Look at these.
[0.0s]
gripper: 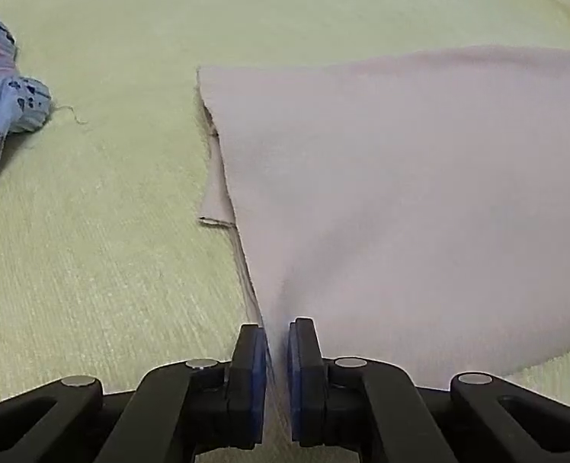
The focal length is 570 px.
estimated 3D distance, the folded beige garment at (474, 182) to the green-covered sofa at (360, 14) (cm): 19.1
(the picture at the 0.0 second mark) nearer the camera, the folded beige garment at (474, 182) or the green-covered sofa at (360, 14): folded beige garment
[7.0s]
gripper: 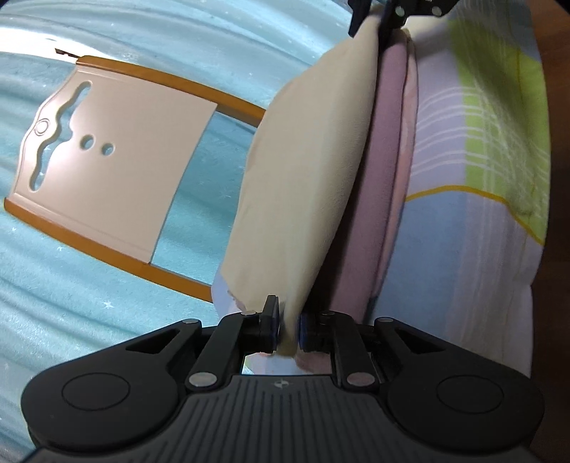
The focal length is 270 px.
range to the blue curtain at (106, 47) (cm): 47.9
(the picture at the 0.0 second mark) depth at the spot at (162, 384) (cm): 9.8
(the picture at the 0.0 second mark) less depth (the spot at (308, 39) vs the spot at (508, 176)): spot at (508, 176)
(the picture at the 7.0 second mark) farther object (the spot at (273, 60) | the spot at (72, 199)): spot at (273, 60)
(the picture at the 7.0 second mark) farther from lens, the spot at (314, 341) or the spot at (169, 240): spot at (169, 240)
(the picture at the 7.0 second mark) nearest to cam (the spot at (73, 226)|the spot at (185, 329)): spot at (185, 329)
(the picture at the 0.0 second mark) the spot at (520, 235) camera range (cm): 20.9
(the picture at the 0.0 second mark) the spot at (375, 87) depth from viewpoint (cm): 26.8
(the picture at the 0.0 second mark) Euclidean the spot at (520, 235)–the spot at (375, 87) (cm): 10.4
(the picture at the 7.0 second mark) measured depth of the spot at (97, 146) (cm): 36.6
